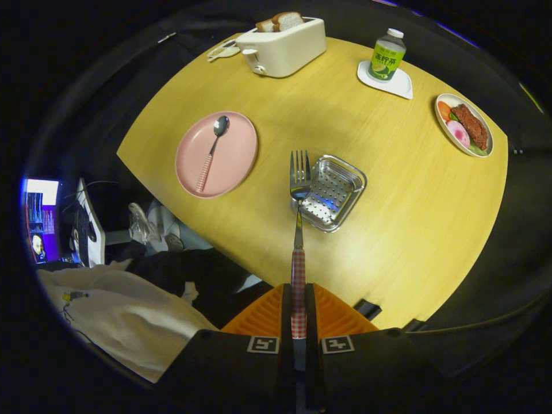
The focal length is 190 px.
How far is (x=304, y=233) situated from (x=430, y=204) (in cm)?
26.3

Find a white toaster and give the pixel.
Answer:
(282, 46)

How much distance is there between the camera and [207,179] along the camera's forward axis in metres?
0.378

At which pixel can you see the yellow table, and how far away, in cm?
(399,230), 29.2 cm

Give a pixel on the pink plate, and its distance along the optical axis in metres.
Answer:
(233, 167), 0.366 metres

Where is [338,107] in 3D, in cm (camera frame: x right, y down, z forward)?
(12.1, -24.2, 32.7)

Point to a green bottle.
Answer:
[387,56]

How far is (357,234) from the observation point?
309mm

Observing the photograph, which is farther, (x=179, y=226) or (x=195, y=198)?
(x=179, y=226)

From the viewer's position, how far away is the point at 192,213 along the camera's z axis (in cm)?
38.9

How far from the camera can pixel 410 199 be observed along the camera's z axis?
289 mm

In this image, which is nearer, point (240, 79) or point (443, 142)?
point (443, 142)

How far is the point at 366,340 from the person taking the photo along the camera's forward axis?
0.054 metres

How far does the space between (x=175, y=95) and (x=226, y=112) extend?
0.292 m

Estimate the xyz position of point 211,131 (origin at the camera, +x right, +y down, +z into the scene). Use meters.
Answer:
(-0.151, -0.194, 0.381)

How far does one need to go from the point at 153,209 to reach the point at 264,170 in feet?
4.532

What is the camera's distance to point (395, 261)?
29.0 centimetres

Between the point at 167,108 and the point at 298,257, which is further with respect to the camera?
the point at 167,108

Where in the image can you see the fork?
(299, 190)

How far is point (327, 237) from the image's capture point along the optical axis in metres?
0.321

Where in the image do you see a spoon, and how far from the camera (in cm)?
[211, 152], 37.6 cm

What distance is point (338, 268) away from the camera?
31.4cm

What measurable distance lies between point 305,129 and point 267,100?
0.129m
